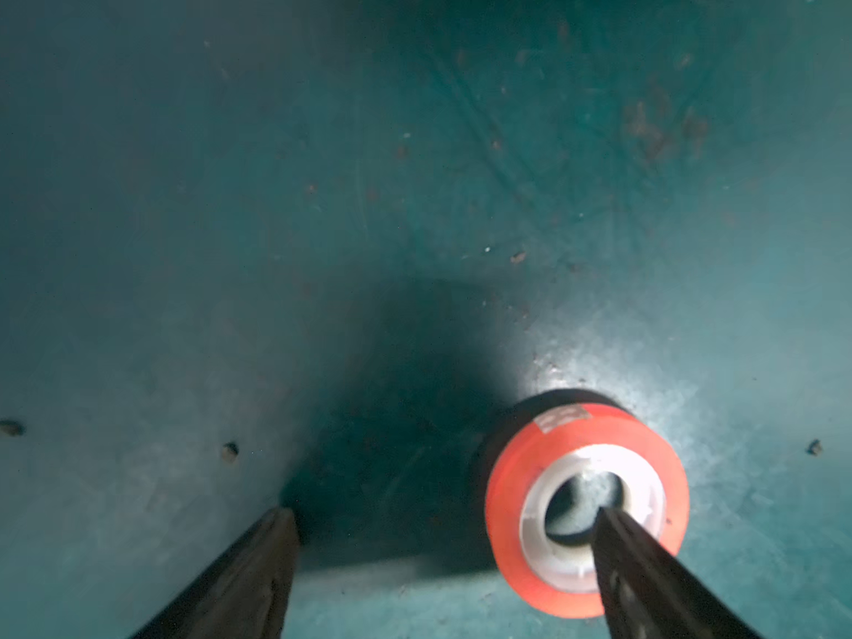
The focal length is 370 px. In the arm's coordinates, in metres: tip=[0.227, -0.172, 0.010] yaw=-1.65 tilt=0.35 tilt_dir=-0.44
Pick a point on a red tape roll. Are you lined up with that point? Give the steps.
Red tape roll: pixel (506, 500)
Spot straight below the gripper: (445, 527)
Gap right in the picture ≈ 0.014 m
Gap up in the picture ≈ 0.010 m
Picture right, in the arm's axes = (cos(yaw), sin(yaw)) = (cos(-1.65), sin(-1.65)) = (-0.079, -0.997)
Picture up, in the arm's axes = (-sin(yaw), cos(yaw)) = (0.997, -0.079)
Move = gap right · picture right + gap up · picture up = 0.014 · (-0.079, -0.997) + 0.010 · (0.997, -0.079) = (0.009, -0.015) m
Goal = tip + move = (0.227, -0.172) + (0.009, -0.015) = (0.236, -0.187) m
Length of the move = √(0.009² + (-0.015)²) = 0.017 m
Lined up (within 0.02 m)? 0.017 < 0.02, so yes
